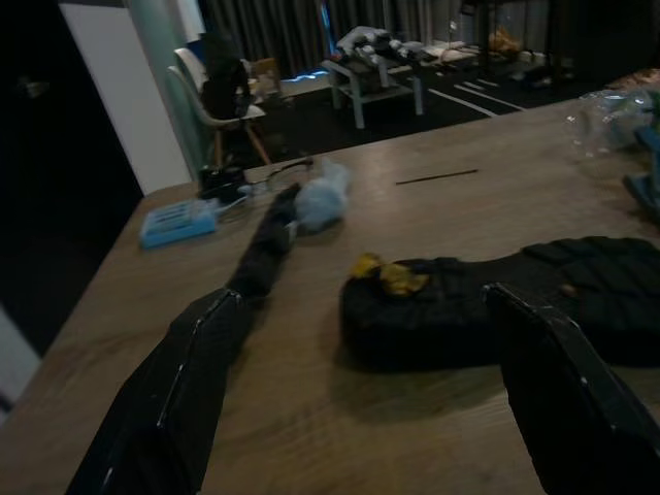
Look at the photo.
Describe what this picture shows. A dim room seen past two dark gripper fingers, with a wooden-looking tabletop holding dark padded objects, crumpled plastic, yellow scraps and a light blue item, and a chair and small table in the background.
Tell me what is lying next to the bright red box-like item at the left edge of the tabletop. That item is light blue, not red; a dark object and a cable are beside it.
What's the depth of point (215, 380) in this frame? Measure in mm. 86 mm
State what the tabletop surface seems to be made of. It seems to be made of wood or a wood-effect laminate.
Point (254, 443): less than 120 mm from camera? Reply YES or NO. NO
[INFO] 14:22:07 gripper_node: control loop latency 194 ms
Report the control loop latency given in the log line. 194 ms
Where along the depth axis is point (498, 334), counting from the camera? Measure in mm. 103 mm
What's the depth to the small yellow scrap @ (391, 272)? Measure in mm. 273 mm
